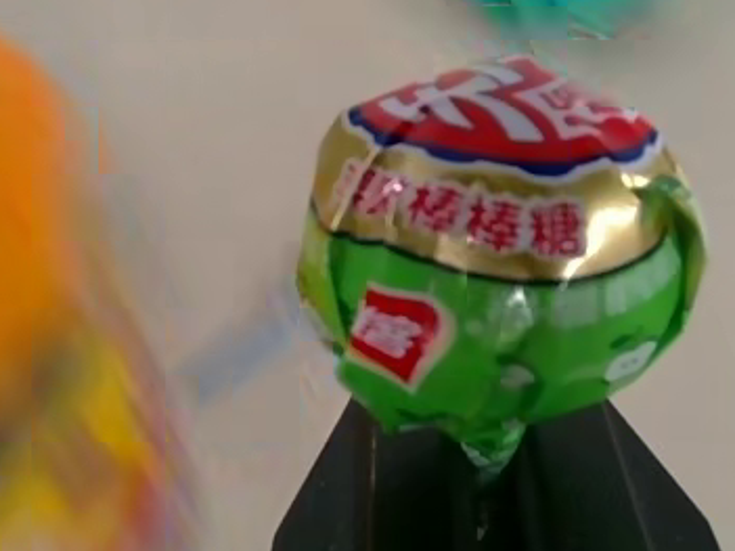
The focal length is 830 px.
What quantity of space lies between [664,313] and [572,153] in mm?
14

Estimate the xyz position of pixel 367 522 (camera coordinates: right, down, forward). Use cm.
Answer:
(0.0, 1.9, 6.3)

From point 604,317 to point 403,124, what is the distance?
0.071 ft

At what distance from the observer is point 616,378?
63mm

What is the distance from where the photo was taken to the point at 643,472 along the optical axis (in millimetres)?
67

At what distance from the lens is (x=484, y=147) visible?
2.43 inches

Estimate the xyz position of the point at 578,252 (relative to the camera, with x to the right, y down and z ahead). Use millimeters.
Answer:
(15, -2, 58)

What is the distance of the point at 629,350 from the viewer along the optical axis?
6.2 cm

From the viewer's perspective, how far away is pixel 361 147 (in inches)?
2.58

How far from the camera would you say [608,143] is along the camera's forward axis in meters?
0.06

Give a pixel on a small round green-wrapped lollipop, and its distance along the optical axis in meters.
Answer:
(495, 265), 0.058 meters

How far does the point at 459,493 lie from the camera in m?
0.07

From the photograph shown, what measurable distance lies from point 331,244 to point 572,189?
0.061 feet

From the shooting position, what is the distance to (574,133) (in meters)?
0.06
